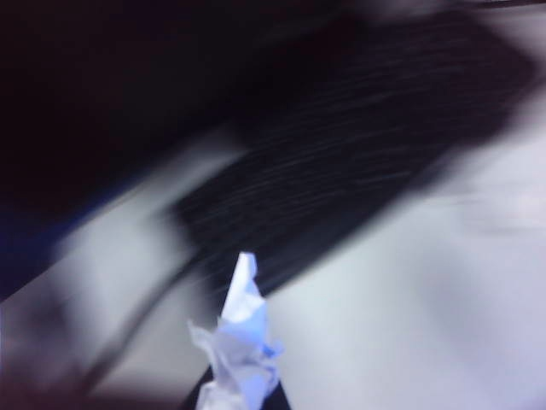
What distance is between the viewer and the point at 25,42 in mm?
227

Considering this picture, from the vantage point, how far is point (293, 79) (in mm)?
428

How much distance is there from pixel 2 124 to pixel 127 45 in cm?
9.9

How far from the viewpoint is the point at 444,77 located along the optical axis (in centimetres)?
38.2

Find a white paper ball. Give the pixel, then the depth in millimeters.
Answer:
(241, 337), 79 millimeters

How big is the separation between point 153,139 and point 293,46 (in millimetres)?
166

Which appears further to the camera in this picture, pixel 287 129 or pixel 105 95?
pixel 287 129

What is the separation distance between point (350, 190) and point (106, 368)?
336 mm

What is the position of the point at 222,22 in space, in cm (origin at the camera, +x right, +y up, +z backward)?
(-4.2, 13.1, -27.9)

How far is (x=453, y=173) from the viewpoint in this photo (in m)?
0.370

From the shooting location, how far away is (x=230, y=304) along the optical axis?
0.271 ft

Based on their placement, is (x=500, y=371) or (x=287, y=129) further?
(x=287, y=129)

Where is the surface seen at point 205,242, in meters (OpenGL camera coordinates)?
(-0.081, -0.039, -0.417)

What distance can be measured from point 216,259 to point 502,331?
0.267 m

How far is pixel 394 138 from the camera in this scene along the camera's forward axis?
38.0cm

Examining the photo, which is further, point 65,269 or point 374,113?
point 65,269

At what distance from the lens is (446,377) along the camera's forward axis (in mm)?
315

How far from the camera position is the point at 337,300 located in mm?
370
